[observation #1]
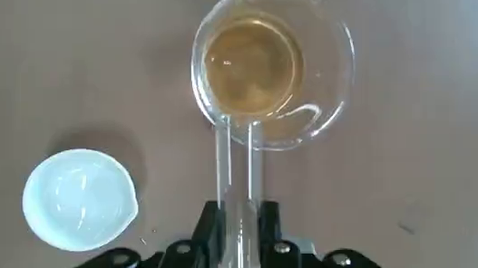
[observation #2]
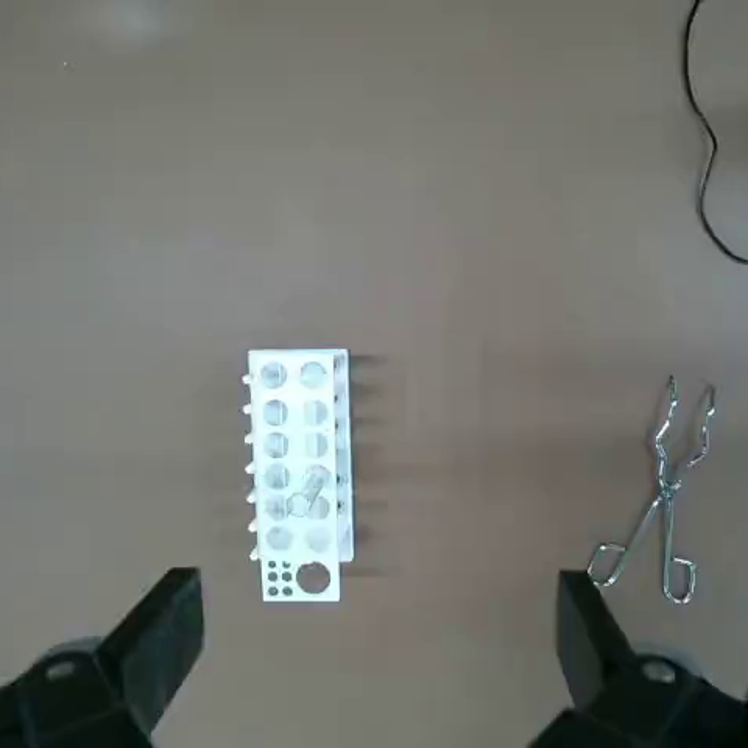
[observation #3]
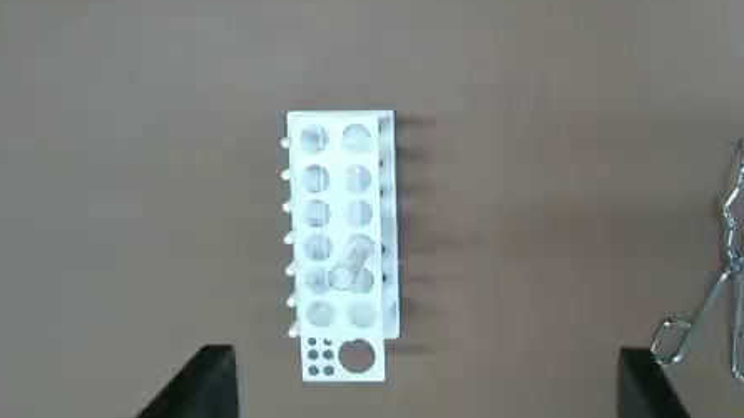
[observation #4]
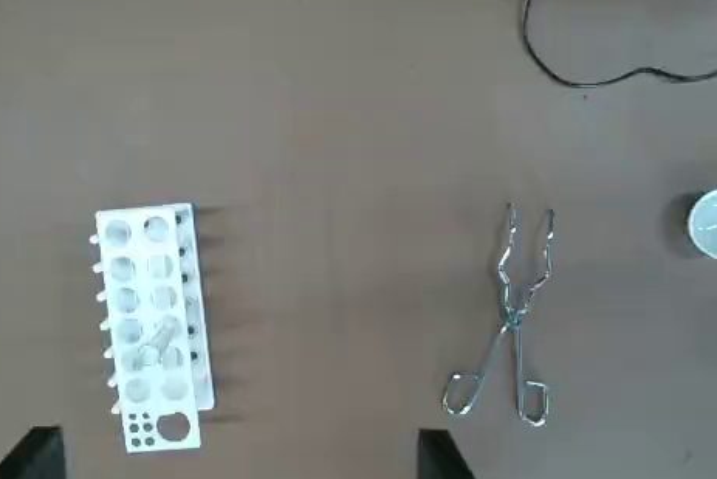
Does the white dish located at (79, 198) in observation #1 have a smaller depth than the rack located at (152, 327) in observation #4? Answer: Yes
